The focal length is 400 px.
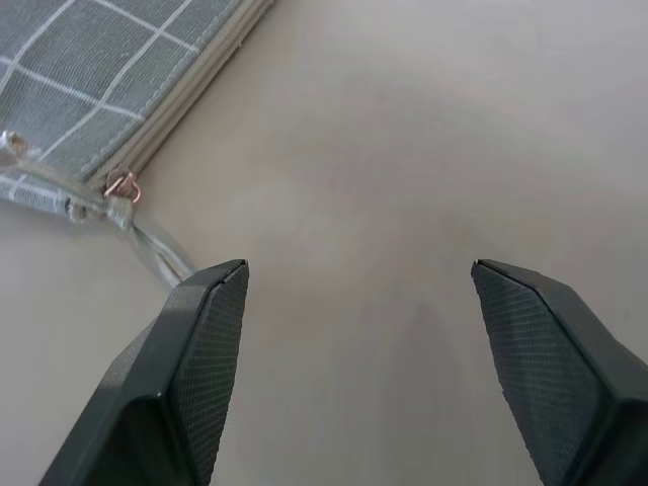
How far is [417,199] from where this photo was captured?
129mm

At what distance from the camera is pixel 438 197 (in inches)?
5.07

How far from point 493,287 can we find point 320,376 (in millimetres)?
48

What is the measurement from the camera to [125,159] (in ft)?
0.449

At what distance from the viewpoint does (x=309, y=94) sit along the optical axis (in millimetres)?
152

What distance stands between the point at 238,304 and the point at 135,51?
0.128 m

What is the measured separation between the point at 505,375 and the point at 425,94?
0.108 metres

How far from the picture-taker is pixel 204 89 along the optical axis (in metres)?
0.154

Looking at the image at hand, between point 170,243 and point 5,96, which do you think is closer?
point 170,243

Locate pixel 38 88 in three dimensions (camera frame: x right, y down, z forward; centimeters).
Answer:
(-11.3, -6.2, 15.5)

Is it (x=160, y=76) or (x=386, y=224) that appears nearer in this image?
(x=386, y=224)

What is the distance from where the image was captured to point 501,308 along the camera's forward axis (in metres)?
0.087

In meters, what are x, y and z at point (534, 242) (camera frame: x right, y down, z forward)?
(0.062, -0.001, 0.117)

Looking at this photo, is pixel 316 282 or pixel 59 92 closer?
pixel 316 282

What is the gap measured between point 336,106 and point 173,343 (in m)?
0.113

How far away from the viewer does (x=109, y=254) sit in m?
0.123

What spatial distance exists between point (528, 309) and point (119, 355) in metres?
0.073

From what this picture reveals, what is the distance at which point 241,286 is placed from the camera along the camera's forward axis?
10.2 cm

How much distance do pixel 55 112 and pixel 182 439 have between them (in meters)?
0.143

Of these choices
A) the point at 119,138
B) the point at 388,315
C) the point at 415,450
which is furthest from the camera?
the point at 119,138

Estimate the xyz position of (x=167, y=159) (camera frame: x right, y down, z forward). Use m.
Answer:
(-0.056, -0.031, 0.142)

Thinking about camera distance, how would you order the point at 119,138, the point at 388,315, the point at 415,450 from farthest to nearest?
the point at 119,138 > the point at 388,315 > the point at 415,450

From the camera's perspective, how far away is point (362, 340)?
0.358 feet
